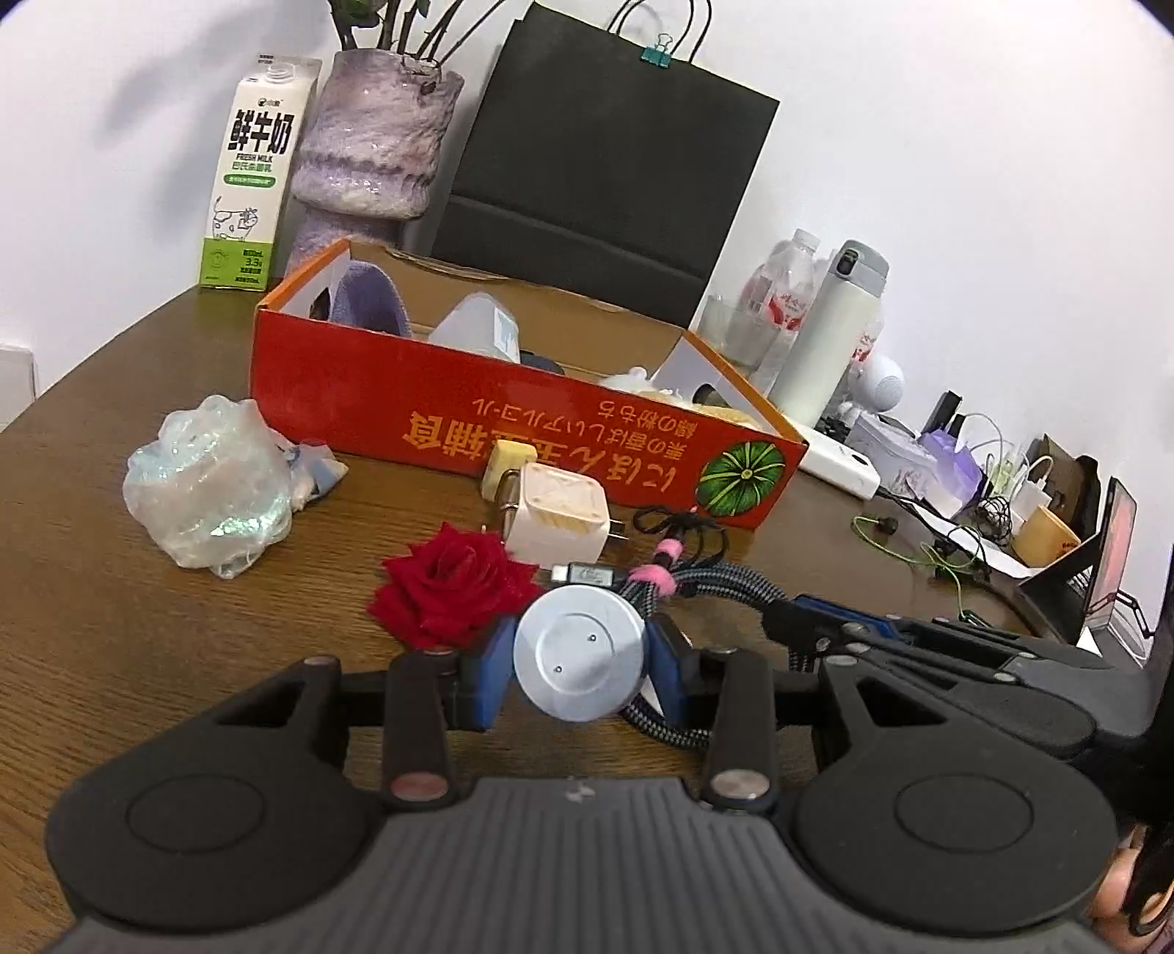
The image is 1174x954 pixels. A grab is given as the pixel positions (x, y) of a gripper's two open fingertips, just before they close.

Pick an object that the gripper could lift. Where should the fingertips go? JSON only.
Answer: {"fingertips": [[108, 503], [310, 496]]}

